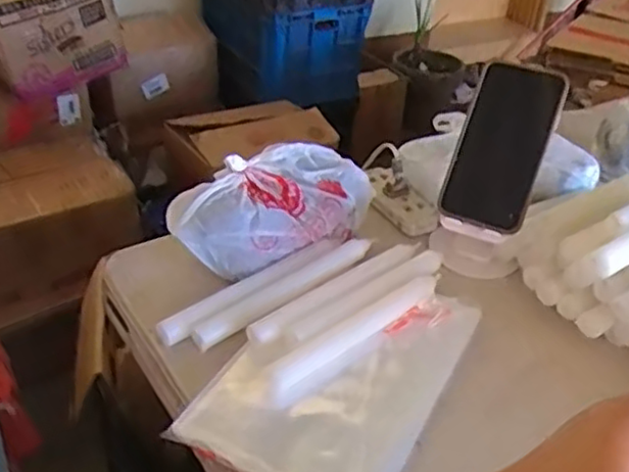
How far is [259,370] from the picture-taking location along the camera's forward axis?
1.755ft

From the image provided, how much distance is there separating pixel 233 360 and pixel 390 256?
0.623ft

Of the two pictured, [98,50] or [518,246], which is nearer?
[518,246]

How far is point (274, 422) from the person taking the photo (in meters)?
0.497

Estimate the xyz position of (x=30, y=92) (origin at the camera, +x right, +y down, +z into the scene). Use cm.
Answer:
(-68.2, -34.4, 161.6)

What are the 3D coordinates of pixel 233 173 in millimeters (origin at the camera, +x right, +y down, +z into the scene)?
(-79, -61, 657)

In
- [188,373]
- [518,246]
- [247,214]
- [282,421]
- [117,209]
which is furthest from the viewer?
[117,209]

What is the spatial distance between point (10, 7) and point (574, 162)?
3.967 feet

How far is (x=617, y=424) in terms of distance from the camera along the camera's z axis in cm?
23.2

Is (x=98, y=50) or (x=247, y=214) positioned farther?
(x=98, y=50)

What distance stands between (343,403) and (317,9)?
69.47 inches

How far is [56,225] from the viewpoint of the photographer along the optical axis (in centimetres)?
131.3

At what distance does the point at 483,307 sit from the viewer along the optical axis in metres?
0.619

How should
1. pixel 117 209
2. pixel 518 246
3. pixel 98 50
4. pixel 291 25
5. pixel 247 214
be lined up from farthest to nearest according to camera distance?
pixel 291 25 > pixel 98 50 > pixel 117 209 > pixel 518 246 > pixel 247 214

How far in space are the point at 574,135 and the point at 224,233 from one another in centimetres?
63.4

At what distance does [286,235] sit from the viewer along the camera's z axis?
62.6cm

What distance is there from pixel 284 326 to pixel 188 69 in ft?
5.833

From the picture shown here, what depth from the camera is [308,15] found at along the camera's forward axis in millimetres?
2069

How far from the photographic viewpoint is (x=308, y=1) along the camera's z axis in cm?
203.8

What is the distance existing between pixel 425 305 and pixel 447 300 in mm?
23

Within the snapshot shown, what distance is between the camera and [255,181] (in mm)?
662

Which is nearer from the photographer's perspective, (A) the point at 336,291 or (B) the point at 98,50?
(A) the point at 336,291

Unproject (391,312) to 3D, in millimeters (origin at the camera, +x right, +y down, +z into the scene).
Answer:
(68, 67, 593)
